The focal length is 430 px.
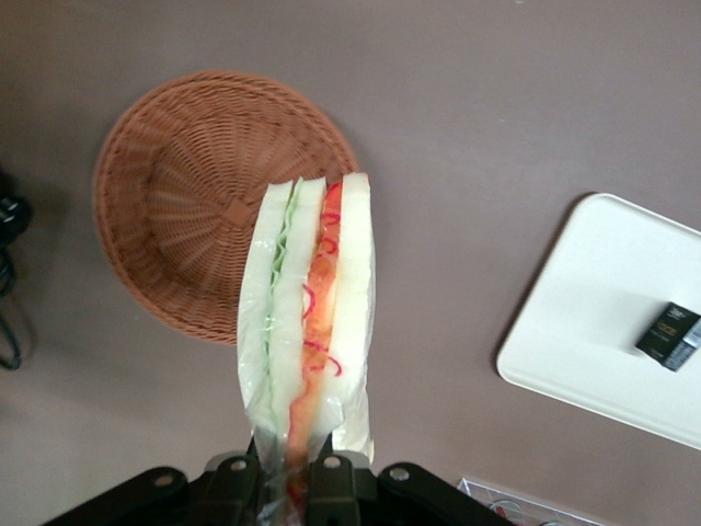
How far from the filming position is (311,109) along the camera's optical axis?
422 millimetres

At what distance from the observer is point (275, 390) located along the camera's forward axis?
0.135 metres

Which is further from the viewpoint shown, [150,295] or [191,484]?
[150,295]

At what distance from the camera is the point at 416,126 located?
0.483m

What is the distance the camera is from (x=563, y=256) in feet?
1.720

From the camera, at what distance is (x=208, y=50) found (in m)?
0.459

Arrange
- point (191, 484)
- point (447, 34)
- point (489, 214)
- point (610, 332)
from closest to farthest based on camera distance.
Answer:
1. point (191, 484)
2. point (447, 34)
3. point (489, 214)
4. point (610, 332)

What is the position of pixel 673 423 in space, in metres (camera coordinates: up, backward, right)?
(-0.217, -0.592, 0.447)

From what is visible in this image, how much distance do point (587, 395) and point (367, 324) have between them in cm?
55.6

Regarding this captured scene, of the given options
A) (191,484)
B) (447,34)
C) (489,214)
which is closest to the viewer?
(191,484)

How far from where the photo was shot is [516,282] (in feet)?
1.757

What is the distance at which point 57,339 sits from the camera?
1.810 ft

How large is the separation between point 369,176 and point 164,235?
0.251 meters

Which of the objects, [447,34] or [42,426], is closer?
[447,34]

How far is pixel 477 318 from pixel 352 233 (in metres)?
0.428

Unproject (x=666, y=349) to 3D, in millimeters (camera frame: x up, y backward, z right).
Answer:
(-100, -523, 388)

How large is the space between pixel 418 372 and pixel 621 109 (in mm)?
397

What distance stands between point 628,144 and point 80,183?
2.108 feet

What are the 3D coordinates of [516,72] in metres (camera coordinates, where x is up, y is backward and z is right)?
(0.217, -0.469, 0.181)

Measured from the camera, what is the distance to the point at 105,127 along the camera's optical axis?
480 millimetres

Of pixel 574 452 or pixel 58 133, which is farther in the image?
pixel 574 452

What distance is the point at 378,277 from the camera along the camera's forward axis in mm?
533

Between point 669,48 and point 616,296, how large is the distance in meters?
0.287
